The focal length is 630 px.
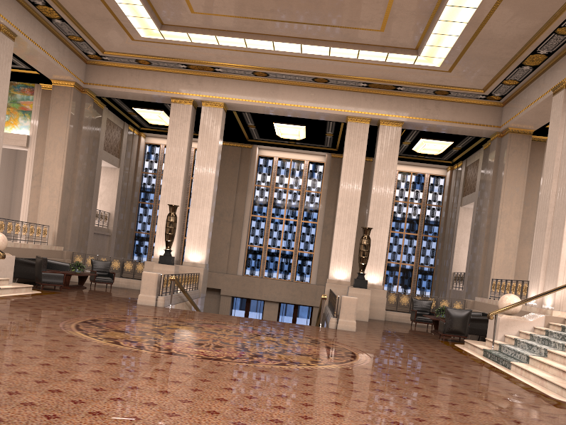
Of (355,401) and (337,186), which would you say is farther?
(337,186)

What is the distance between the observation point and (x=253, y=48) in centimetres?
1813

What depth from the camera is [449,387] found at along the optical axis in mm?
8285

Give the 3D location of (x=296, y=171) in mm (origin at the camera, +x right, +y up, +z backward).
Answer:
(606, 1787, -27920)

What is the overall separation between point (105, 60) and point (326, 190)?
1073 centimetres

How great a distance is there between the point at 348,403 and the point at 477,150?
18.5 meters

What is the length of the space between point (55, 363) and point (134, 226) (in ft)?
71.0

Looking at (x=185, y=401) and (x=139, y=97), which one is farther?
(x=139, y=97)

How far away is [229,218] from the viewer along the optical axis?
27211 mm

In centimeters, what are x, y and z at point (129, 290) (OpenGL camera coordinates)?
(-478, -243, -1924)

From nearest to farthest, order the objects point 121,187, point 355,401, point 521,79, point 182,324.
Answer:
point 355,401, point 182,324, point 521,79, point 121,187

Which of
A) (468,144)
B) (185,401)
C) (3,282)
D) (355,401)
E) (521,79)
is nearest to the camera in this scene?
(185,401)

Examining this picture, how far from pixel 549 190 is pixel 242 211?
581 inches

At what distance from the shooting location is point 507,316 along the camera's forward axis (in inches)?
534

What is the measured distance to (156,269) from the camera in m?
18.8

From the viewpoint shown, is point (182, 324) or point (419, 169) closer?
point (182, 324)

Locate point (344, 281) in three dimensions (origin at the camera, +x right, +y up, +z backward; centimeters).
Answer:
(198, -223, -2009)

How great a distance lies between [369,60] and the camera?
18.1 m

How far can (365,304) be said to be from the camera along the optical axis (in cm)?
1844

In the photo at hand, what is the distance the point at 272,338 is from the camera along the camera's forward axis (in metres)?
11.5

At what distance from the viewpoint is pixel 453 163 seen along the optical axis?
87.3 ft

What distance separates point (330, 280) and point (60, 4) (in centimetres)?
1099

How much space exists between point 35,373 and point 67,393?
84 cm
